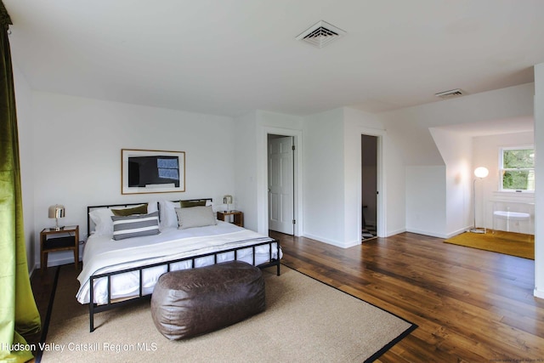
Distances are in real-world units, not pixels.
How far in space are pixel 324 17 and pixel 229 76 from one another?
1488 millimetres

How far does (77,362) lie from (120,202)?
2.89 metres

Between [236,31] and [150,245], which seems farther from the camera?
[150,245]

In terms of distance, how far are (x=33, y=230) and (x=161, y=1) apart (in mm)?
3704

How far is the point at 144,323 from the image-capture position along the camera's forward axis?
2.49 metres

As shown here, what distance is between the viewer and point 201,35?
2.33 m

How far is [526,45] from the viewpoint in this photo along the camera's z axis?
255 centimetres

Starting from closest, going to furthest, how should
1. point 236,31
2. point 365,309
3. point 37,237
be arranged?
point 236,31 < point 365,309 < point 37,237

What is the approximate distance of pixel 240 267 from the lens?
2.71 m

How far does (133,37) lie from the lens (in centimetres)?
236

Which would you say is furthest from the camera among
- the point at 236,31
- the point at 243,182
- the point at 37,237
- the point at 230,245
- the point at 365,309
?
the point at 243,182

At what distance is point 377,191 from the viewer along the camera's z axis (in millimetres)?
5656

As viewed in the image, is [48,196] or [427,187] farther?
[427,187]

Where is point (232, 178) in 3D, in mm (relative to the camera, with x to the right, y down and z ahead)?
(-812, -52, 5676)

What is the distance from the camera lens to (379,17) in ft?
6.86

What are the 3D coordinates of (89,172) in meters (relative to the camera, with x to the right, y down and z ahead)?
(-2.80, -0.13, 4.24)

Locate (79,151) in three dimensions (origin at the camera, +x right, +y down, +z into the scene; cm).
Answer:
(-291, -45, 417)

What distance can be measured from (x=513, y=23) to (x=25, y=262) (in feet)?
14.0

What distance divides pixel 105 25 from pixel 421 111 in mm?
4665

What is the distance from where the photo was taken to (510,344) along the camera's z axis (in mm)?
2166

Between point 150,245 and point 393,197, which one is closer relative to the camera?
point 150,245

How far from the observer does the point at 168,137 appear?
492 cm

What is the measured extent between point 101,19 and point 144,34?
0.31 meters
